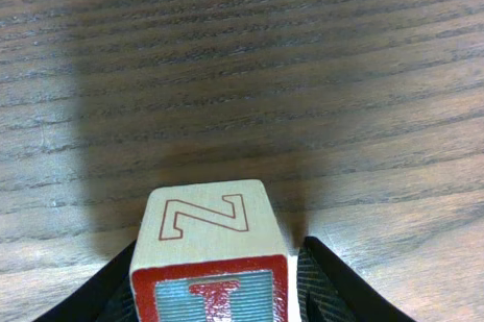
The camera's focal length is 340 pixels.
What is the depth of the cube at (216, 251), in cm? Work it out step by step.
Real size ≈ 2.9 cm
Endpoints: (135, 251), (287, 251)
Size in pixels = 287 - 135 = 152 px
Depth = focal length · real size / size in pixels = 340 · 2.9 / 152 = 6.5 cm
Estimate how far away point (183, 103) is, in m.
0.083
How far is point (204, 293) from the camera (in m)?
0.064
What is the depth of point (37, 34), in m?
0.076
